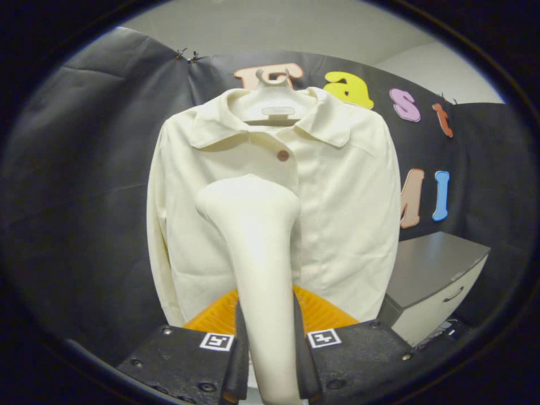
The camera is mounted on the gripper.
Of the two, the spot at <254, 296> and the cream shirt @ <340, 225>, the farther is the cream shirt @ <340, 225>.
Looking at the spot at <151, 293> and the spot at <398, 130>, the one further back is the spot at <398, 130>.
The distance from the cream shirt @ <340, 225> to the spot at <169, 284> is thirty centimetres.
The distance from the spot at <319, 169> to the spot at <141, 176> is forty-five centimetres.
